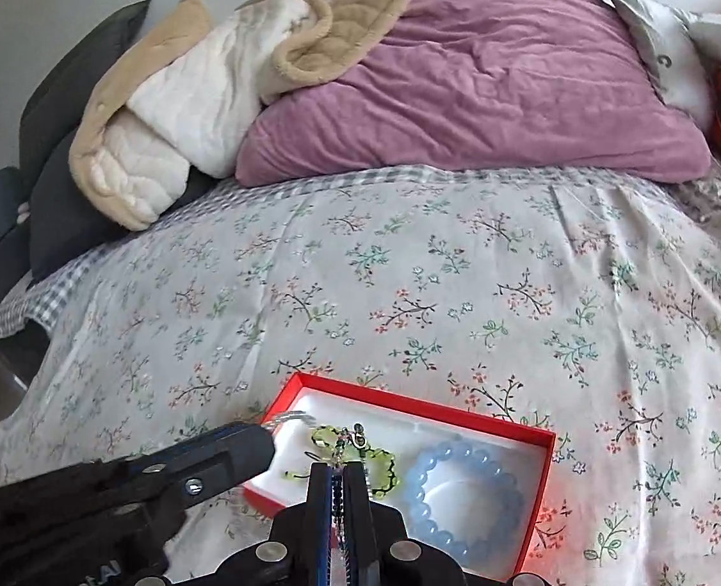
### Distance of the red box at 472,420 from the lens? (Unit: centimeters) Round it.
21 centimeters

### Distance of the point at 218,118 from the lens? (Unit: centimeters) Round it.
65 centimeters

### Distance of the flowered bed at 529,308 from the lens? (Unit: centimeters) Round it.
33 centimeters

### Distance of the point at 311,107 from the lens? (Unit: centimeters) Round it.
60 centimeters

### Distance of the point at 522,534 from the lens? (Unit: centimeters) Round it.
16 centimeters

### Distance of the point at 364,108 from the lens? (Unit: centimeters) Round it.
59 centimeters

